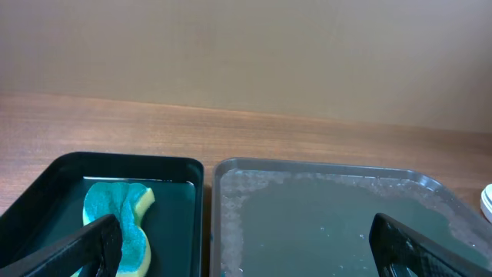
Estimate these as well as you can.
Question: Is the separation between the tray near (41,218) and the tool tip below 20 cm? Answer in JSON.
Answer: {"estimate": false}

Question: Is the separation between the sponge near (124,199) and the tool tip below 10 cm? Answer in JSON.
Answer: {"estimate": false}

